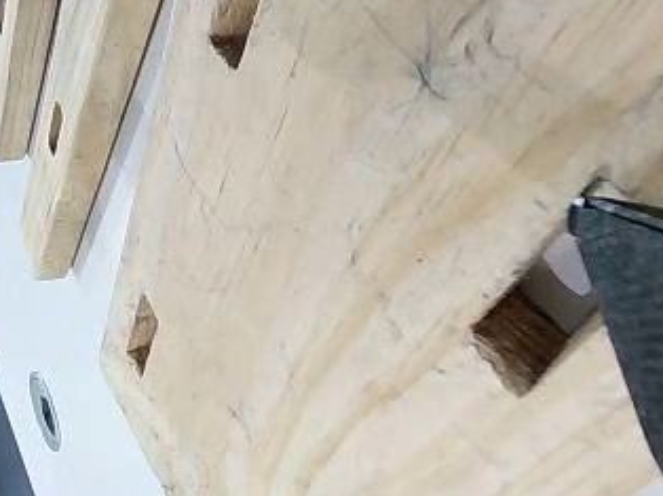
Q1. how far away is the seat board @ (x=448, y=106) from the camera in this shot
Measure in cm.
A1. 10.4

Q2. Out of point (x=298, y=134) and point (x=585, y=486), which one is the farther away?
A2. point (x=298, y=134)

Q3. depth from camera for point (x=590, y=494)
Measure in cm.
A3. 11.3

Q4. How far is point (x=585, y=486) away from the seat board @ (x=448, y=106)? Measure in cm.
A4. 6.6

